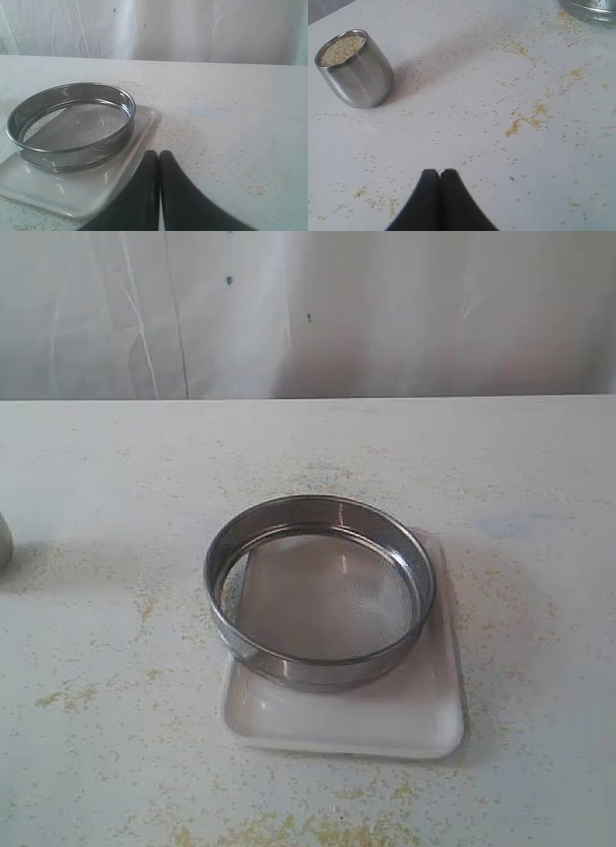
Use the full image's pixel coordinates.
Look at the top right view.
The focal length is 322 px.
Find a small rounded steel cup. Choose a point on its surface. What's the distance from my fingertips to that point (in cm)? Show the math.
Where the fingertips would meet: pixel (439, 193), depth ≈ 12.0 cm
Small rounded steel cup: pixel (354, 72), depth ≈ 34.4 cm
Forward = object depth - fingertip depth = 34.4 - 12.0 = 22.4 cm
Right of the fingertips ≈ -8.8 cm
Down from the fingertips ≈ -6.9 cm
Distance = √(forward² + right² + down²) = √(22.4² + (-8.8)² + (-6.9)²) = 25.0 cm
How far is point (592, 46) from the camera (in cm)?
33.0
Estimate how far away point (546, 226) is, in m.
0.228
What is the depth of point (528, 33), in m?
0.382
